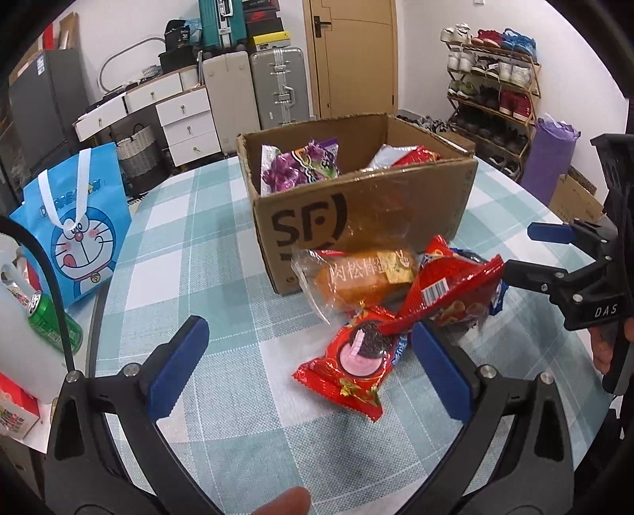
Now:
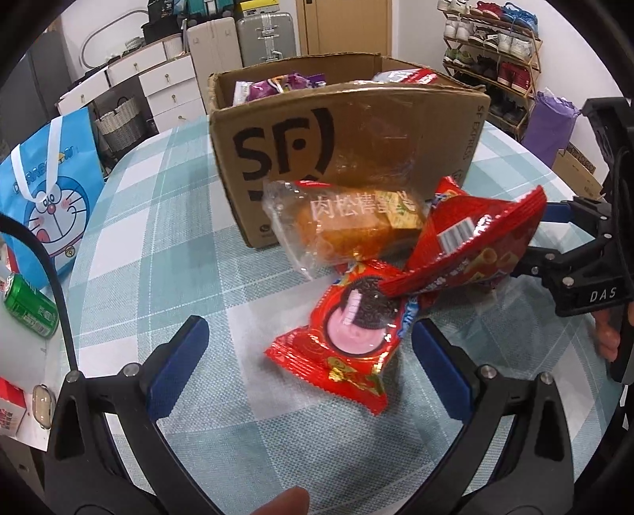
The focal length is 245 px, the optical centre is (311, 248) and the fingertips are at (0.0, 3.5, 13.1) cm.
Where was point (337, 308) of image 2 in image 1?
[347, 343]
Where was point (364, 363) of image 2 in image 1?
[366, 382]
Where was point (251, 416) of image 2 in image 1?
[278, 424]
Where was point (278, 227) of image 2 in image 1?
[304, 285]
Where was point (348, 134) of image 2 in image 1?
[357, 210]
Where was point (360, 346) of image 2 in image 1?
[363, 370]
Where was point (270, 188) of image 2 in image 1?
[298, 255]
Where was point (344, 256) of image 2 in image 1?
[353, 305]
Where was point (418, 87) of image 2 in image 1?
[414, 167]
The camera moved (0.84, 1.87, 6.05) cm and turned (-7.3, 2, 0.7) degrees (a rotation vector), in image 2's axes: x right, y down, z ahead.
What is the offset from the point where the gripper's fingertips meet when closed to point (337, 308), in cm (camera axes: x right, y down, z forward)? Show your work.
Match in image 1: (347, 343)
Lens distortion: small
With the camera's turn undone = (347, 343) rotated by (7.3, -2, -0.7) degrees = (338, 308)
Shift in x = 338 − 337 = 1 px, too small to triangulate
Depth by eye ≈ 16.0 cm
Right of the camera = (x − centre x) × depth ÷ focal length = (337 − 311) × 16.0 ÷ 245 = 1.7 cm
Down from the camera = (y − centre y) × depth ÷ focal length = (308 − 248) × 16.0 ÷ 245 = 3.9 cm
Offset = (right, down, depth) − fingertips = (1.7, 3.9, 16.0) − (0.0, 3.5, 13.1) = (1.7, 0.4, 2.9) cm
Between the fingers? no
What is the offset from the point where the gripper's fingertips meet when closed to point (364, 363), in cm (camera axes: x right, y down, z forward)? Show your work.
Match in image 1: (366, 382)
Lens distortion: too large to triangulate
Depth by eye ≈ 13.6 cm
Right of the camera ≈ 3.3 cm
Down from the camera ≈ 7.1 cm
Offset = (right, down, depth) − fingertips = (3.3, 7.1, 13.6) − (0.0, 3.5, 13.1) = (3.3, 3.6, 0.5) cm
Between the fingers? no
